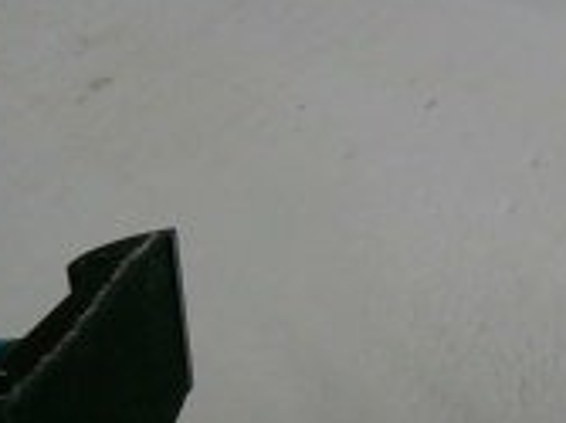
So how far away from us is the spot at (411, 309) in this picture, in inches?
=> Looks like 7.2 inches.
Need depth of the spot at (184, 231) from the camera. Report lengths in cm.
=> Roughly 22.1 centimetres from the viewpoint.
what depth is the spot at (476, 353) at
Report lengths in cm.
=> I'd estimate 17.0 centimetres.
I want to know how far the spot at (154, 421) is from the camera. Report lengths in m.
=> Depth: 0.091 metres.
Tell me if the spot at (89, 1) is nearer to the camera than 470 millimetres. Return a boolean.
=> True
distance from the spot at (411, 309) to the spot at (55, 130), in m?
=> They're about 0.150 metres apart.
